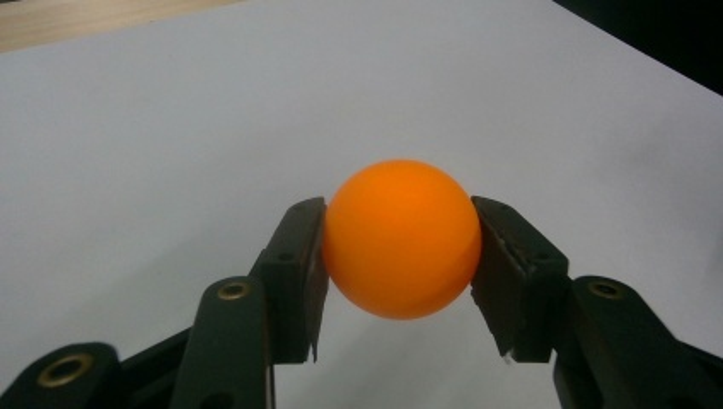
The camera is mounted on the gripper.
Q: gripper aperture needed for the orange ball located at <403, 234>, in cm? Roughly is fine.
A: 3 cm, roughly.
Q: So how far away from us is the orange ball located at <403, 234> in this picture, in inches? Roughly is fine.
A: Looks like 3 in.
